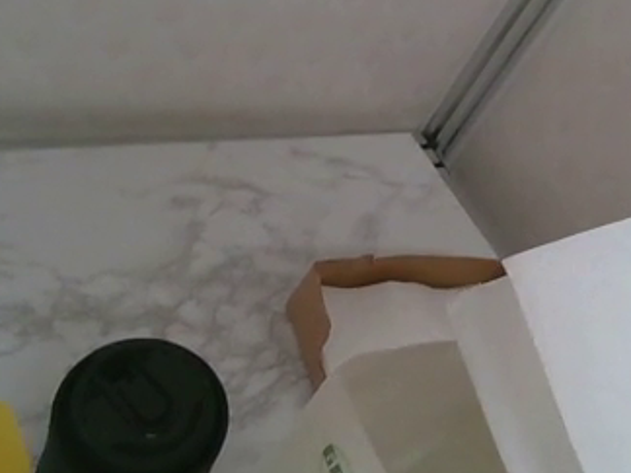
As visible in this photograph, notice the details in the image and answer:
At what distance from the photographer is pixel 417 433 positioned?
27.2 cm

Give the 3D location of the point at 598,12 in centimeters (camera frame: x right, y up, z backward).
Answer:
(28.2, 22.3, -72.7)

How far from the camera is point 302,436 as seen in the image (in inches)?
10.68

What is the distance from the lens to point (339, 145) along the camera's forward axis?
78.8 centimetres

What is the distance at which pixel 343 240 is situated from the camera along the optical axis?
2.273ft

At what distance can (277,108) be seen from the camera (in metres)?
0.754

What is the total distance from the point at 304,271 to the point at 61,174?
0.678ft

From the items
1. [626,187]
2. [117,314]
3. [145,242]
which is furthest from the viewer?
[626,187]

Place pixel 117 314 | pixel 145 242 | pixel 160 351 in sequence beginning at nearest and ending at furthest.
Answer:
pixel 160 351, pixel 117 314, pixel 145 242

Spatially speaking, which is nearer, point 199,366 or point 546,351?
point 546,351

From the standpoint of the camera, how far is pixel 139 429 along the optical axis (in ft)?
1.293

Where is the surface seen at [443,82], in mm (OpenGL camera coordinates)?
(145, 174, -848)

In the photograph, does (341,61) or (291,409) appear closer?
(291,409)

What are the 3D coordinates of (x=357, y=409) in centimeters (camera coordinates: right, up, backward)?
(1.5, -5.8, -25.9)

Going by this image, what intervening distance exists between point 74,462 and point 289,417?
19.1cm

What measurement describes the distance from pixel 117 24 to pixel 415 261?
29.7cm

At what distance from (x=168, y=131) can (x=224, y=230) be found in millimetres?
126

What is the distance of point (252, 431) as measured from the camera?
1.748 ft

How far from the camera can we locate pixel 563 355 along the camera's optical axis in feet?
0.555

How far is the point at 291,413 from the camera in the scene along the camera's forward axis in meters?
0.554

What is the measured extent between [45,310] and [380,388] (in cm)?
33.4

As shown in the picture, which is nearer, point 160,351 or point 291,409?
point 160,351

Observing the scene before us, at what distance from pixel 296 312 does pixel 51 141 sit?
0.816 ft
